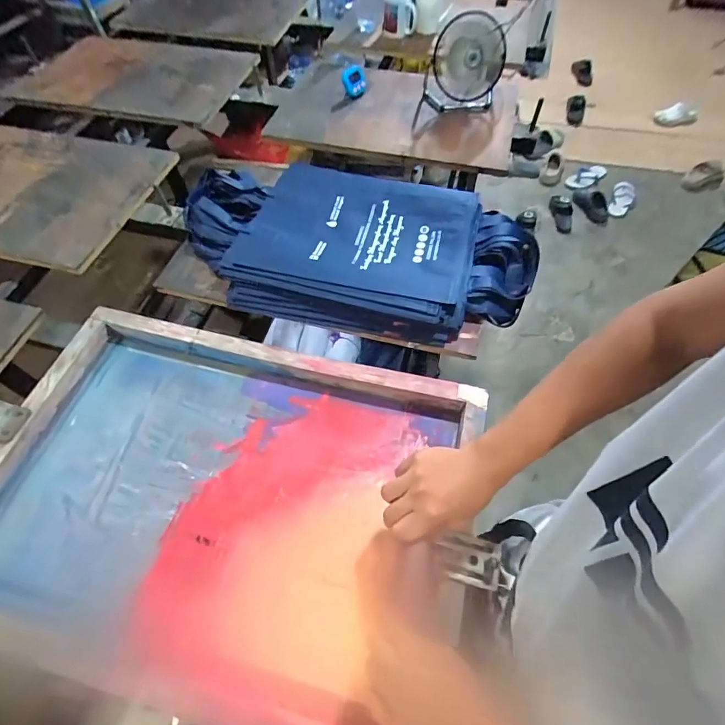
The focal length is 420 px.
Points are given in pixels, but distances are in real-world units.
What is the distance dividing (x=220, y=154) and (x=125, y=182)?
3.833 feet

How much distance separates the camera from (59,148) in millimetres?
1014

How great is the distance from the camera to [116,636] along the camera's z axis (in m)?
0.485

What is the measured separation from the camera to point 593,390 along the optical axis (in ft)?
1.390

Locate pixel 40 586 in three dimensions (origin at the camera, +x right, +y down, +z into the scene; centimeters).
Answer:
(-39.9, 27.8, 51.6)

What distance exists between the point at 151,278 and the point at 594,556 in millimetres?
2225

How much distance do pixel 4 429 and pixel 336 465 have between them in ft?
1.556

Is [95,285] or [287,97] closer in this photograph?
[287,97]

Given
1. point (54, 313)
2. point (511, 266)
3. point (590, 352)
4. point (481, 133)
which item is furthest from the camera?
point (54, 313)

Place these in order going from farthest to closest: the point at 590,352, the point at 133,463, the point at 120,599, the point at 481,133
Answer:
the point at 481,133
the point at 133,463
the point at 120,599
the point at 590,352

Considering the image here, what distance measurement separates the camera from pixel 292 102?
1.081 metres

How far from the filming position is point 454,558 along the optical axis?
1.611 ft

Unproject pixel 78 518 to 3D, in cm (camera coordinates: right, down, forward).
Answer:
(-38.7, 21.3, 56.7)

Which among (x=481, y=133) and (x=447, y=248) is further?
(x=481, y=133)

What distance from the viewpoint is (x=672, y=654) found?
237 mm

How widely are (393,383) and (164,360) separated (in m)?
0.385

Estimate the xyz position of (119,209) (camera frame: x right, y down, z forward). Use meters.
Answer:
(-0.498, -0.313, 0.854)

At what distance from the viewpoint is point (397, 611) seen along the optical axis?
478 millimetres

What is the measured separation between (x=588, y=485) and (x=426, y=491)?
14.9 centimetres

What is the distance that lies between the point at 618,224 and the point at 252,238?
90.59 inches

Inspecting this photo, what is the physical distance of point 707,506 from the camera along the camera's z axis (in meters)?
0.228

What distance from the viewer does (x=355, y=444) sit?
0.603m

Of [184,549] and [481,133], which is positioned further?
[481,133]
